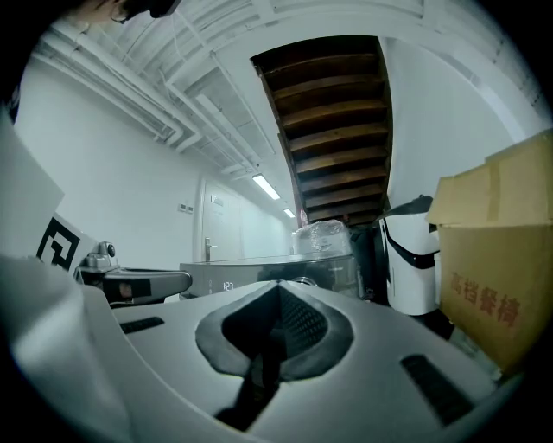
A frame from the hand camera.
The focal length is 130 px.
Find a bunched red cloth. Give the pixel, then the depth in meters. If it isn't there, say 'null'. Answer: null
Tell me whether the machine at 259,271 is closer to the camera than point 298,198. If it isn't there, say 'null'. Answer: yes
